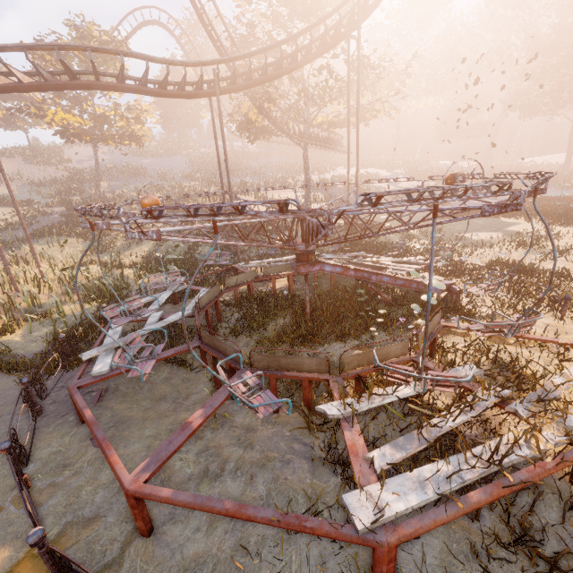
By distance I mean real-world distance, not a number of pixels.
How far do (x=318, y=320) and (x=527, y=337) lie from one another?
512 cm

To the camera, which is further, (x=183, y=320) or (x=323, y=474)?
(x=323, y=474)

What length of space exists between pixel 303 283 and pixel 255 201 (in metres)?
11.0

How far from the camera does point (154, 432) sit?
5730 millimetres

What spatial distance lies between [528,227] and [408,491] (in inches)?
793

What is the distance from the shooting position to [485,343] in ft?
23.6

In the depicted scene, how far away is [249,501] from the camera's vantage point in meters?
4.21

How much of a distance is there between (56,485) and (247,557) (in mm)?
3520

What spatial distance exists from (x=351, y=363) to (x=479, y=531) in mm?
2730

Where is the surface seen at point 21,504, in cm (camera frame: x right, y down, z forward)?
(-417, 342, 450)

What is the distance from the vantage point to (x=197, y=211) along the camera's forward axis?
3.39 m

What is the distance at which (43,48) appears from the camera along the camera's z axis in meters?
10.5

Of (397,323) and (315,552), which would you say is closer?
(315,552)

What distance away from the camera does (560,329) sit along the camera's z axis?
7633 mm

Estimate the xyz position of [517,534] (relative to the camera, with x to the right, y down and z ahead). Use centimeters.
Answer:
(279, 300, 347)

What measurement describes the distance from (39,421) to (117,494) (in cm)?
306

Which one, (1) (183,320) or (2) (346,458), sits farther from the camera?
(2) (346,458)

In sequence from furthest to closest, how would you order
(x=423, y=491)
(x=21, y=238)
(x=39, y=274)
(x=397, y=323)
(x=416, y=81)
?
1. (x=416, y=81)
2. (x=21, y=238)
3. (x=39, y=274)
4. (x=397, y=323)
5. (x=423, y=491)

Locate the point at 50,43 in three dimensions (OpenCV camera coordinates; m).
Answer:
(-8.63, -8.89, 10.48)

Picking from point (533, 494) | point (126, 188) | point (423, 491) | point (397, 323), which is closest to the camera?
point (423, 491)

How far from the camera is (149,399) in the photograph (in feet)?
23.2

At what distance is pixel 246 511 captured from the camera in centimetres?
332

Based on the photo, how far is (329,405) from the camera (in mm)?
4684
